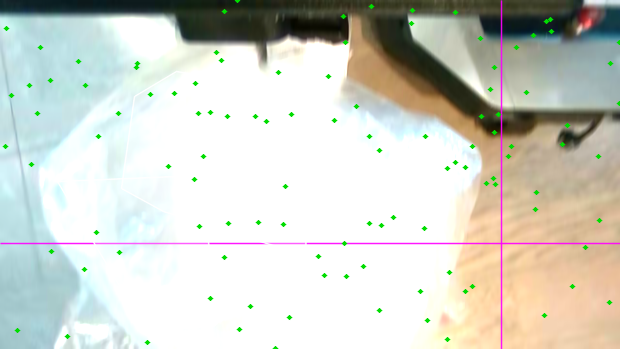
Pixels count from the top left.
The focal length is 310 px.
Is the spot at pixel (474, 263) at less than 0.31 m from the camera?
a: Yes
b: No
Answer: b
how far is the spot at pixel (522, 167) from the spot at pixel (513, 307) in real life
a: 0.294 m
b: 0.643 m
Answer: a
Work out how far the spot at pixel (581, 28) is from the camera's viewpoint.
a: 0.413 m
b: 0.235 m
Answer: a
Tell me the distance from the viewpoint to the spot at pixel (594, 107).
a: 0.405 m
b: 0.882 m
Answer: a
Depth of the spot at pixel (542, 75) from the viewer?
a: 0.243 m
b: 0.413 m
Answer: b
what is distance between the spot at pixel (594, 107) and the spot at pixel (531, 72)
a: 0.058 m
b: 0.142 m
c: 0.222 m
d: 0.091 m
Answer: d
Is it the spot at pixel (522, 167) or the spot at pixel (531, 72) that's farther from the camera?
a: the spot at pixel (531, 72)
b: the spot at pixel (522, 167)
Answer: b
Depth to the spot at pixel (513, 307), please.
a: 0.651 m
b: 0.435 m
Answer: a
